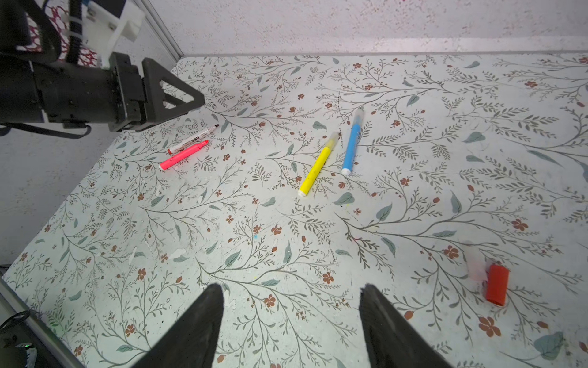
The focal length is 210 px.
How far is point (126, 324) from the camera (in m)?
0.33
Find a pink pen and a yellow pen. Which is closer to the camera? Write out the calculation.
Pink pen: pixel (197, 147), depth ≈ 46.8 cm
Yellow pen: pixel (307, 184), depth ≈ 35.1 cm
Compare the depths: 35.1 < 46.8
Closer: yellow pen
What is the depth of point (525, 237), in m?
0.26
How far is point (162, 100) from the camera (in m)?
0.25
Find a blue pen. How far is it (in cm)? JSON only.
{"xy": [350, 154], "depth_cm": 35.7}
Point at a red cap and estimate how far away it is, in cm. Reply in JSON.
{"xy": [499, 272], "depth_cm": 23.4}
